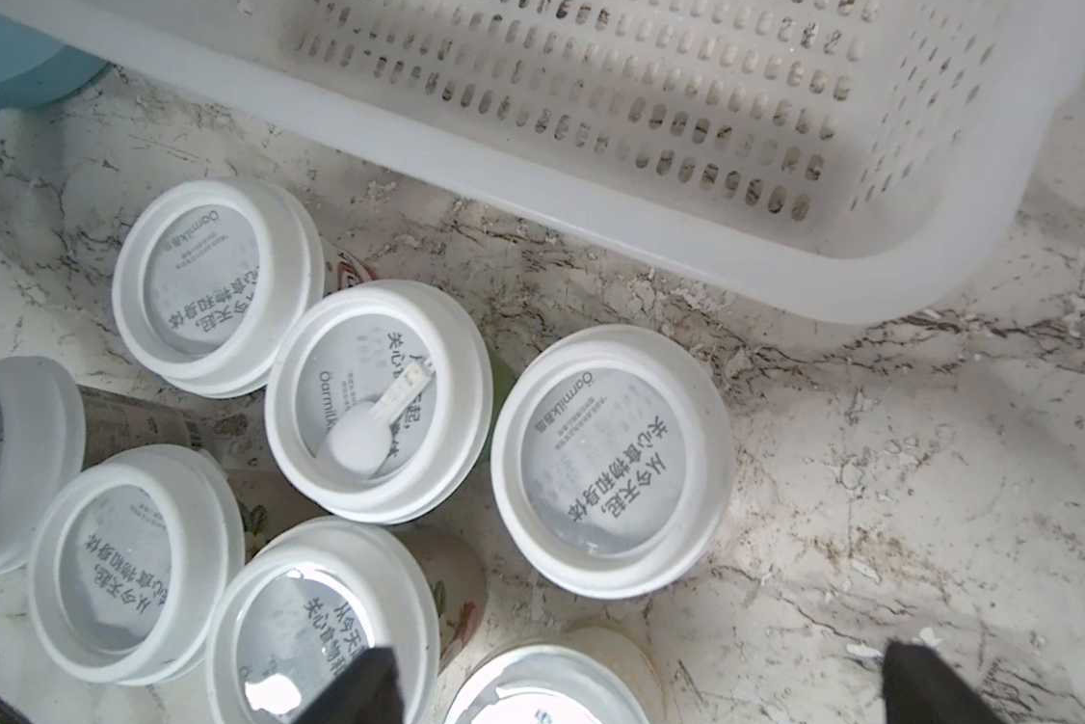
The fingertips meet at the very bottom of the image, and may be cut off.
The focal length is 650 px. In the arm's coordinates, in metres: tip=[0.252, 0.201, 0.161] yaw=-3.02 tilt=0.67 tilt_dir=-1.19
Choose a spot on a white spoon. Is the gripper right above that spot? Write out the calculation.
White spoon: at (356, 444)
Spot straight below the gripper: (710, 546)
Offset right in the image ≈ -0.104 m
Offset up in the image ≈ 0.033 m
Image right, in the arm's axes = (cos(yaw), sin(yaw)) = (cos(-3.02), sin(-3.02)) = (-0.993, -0.121)
Image up, in the arm's axes = (-sin(yaw), cos(yaw)) = (0.121, -0.993)
Move = offset right × image right + offset up × image up = -0.104 × (-0.993, -0.121) + 0.033 × (0.121, -0.993) = (0.107, -0.020) m
New position = tip + move = (0.252, 0.201) + (0.107, -0.020) = (0.359, 0.181) m
Distance to move = √(0.107² + (-0.020)²) = 0.109 m
Lined up (within 0.02 m)? 0.109 ≥ 0.02, so no
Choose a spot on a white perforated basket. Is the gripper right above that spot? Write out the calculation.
White perforated basket: at (702, 3)
Spot straight below the gripper: (710, 546)
Offset right in the image ≈ -0.001 m
Offset up in the image ≈ 0.207 m
Image right, in the arm's axes = (cos(yaw), sin(yaw)) = (cos(-3.02), sin(-3.02)) = (-0.993, -0.121)
Image up, in the arm's axes = (-sin(yaw), cos(yaw)) = (0.121, -0.993)
Move = offset right × image right + offset up × image up = -0.001 × (-0.993, -0.121) + 0.207 × (0.121, -0.993) = (0.026, -0.205) m
New position = tip + move = (0.252, 0.201) + (0.026, -0.205) = (0.278, -0.004) m
Distance to move = √(0.026² + (-0.205)²) = 0.207 m
Lined up (within 0.02 m)? 0.207 ≥ 0.02, so no
